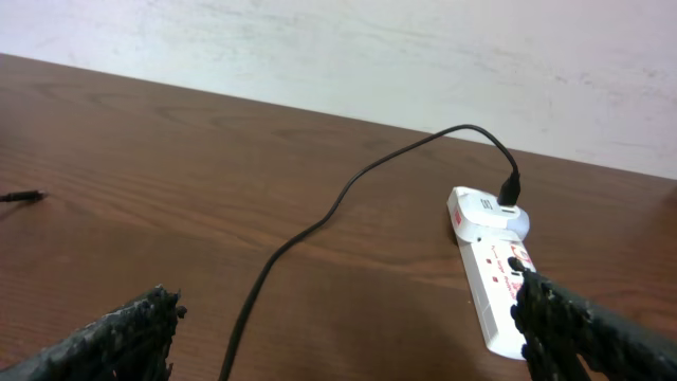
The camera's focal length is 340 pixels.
Prompt: is the claw on the left of the white adapter at (489, 212)?
(A) No
(B) Yes
Response: (B) Yes

Prompt: Which is it in the photo: is the white adapter at (489, 212) up or down from the power strip at (492, 286)?
(A) down
(B) up
Response: (B) up

Prompt: The power strip at (492, 286) left or right of gripper?
(A) right
(B) left
Response: (A) right

Prompt: moving the gripper 100 millimetres forward: do the fingertips end up past the white adapter at (489, 212)?
(A) No
(B) Yes
Response: (A) No

